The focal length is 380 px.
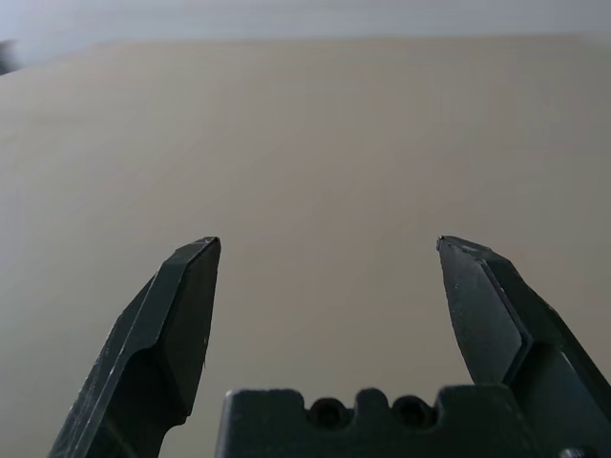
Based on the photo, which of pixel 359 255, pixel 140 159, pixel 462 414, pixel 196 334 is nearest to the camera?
pixel 462 414

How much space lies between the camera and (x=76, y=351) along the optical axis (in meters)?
0.203

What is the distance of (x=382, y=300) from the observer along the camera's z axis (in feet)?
0.712

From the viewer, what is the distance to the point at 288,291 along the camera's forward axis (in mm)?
228

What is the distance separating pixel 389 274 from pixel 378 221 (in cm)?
5.8

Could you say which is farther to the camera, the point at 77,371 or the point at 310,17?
the point at 310,17

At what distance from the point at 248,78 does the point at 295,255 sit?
0.503m

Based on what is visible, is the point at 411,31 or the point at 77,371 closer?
the point at 77,371

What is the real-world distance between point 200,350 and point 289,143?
1.100 feet

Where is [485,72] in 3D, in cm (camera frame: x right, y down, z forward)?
(29.3, -24.7, 59.1)

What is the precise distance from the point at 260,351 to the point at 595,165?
0.334m

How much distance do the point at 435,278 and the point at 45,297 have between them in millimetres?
245

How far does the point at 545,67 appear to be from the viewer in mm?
594

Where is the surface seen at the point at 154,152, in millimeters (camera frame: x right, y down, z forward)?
(-163, -85, 419)

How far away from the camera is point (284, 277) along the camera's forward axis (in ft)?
0.784

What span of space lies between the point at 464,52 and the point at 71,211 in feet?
2.320

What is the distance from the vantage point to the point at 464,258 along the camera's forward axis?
0.104 meters

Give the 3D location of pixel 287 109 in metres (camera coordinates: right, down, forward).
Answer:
(-0.017, -0.162, 0.510)

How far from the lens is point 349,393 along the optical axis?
172 millimetres

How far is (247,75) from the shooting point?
675mm

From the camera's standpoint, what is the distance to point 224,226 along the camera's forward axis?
0.947ft

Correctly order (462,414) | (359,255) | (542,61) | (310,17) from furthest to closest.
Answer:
(310,17)
(542,61)
(359,255)
(462,414)

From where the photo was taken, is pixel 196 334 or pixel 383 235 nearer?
pixel 196 334
